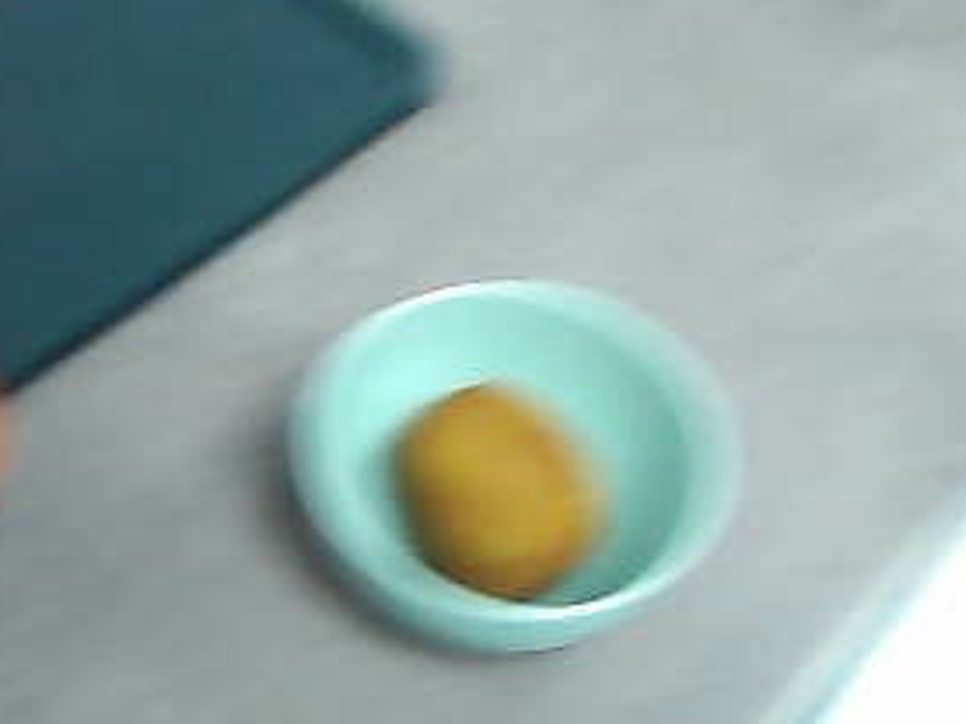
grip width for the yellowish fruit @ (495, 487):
5 cm
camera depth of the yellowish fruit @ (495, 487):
46 cm
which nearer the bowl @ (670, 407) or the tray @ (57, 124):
the bowl
